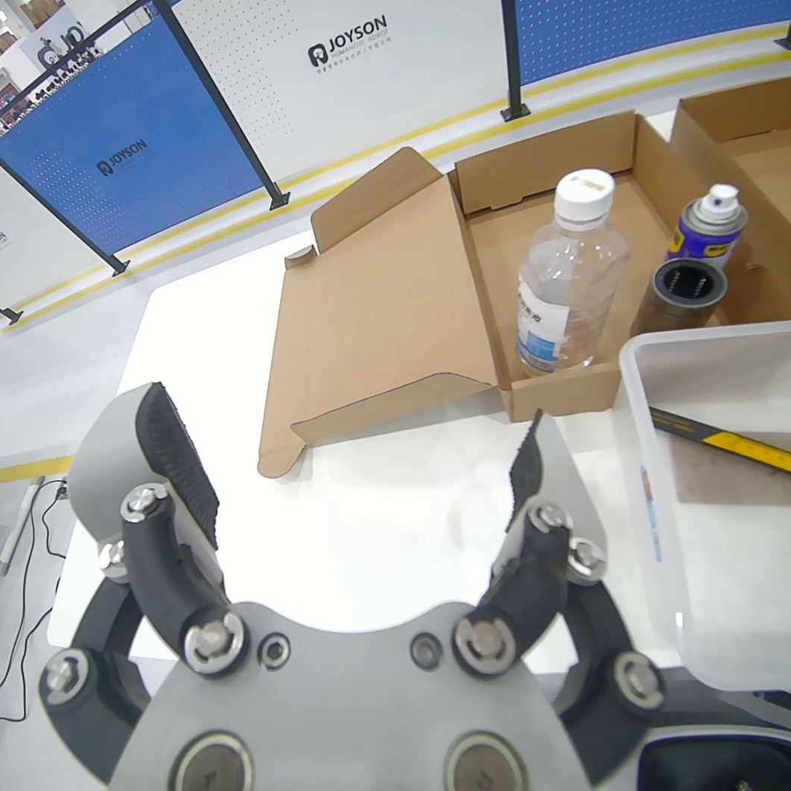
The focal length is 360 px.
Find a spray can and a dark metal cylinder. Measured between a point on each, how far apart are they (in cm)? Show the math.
Spray can: pixel (712, 223), depth ~ 25.0 cm
Dark metal cylinder: pixel (685, 289), depth ~ 27.3 cm
Difference across the image ~ 4.5 cm
Depth difference = 27.3 - 25.0 = 2.3 cm
Straight-line distance = sqrt(difference across the image**2 + depth difference**2) = sqrt(4.5**2 + 2.3**2) = 5.1 cm
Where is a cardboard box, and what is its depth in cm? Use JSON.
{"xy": [399, 317], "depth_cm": 38.2}
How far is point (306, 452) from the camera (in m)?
0.402
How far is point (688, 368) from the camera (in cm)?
24.3
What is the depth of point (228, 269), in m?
0.626
